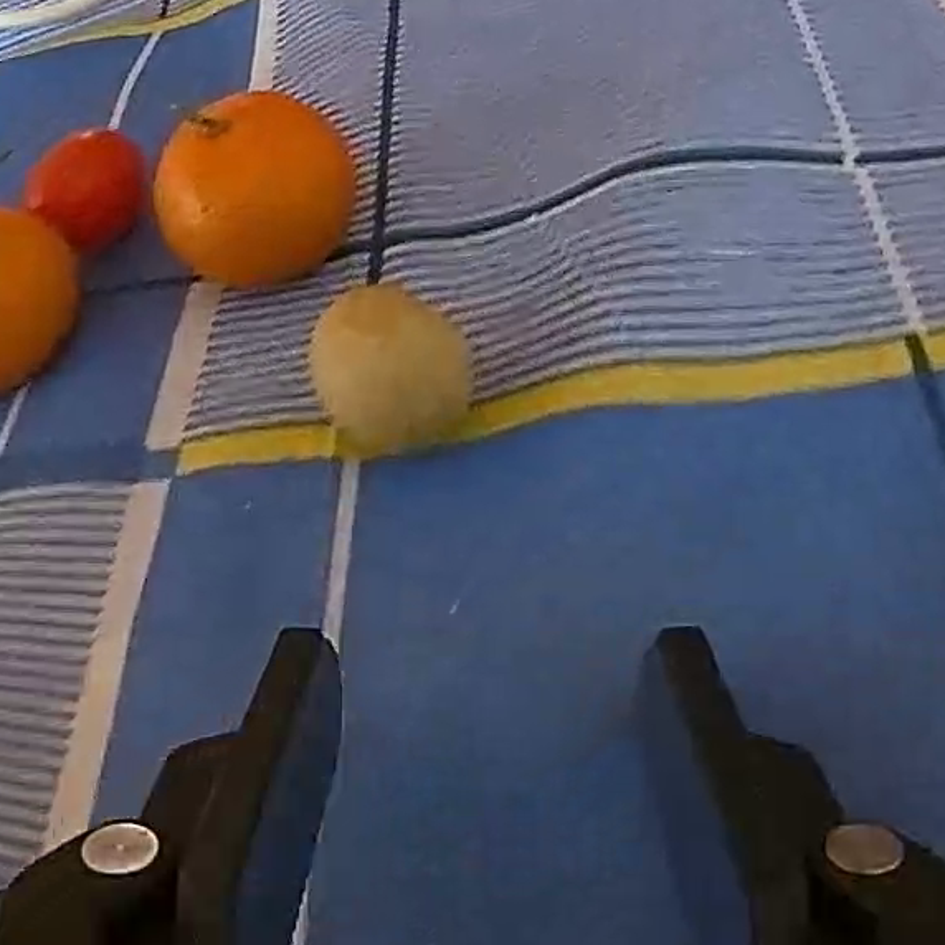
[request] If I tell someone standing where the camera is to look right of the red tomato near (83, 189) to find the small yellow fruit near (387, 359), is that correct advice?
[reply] yes
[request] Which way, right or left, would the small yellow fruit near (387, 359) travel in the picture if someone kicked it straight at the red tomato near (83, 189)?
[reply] left
